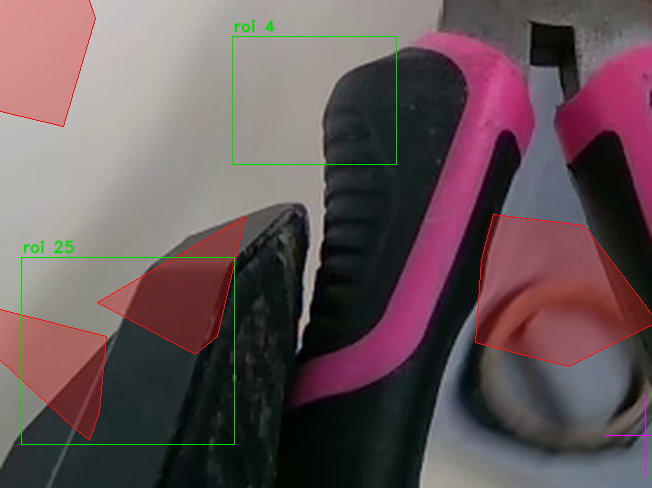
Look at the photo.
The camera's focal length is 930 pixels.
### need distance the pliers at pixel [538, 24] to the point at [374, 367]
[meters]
~0.052 metres

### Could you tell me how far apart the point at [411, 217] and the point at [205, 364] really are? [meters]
~0.029 metres

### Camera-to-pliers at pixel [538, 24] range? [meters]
~0.109 metres

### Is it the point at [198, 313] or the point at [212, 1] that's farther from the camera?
The point at [212, 1]

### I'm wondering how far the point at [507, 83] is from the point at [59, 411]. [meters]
~0.055 metres

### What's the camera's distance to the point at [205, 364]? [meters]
~0.065 metres

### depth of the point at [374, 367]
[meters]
~0.079 metres

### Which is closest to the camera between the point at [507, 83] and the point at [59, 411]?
The point at [59, 411]

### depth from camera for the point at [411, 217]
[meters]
~0.086 metres

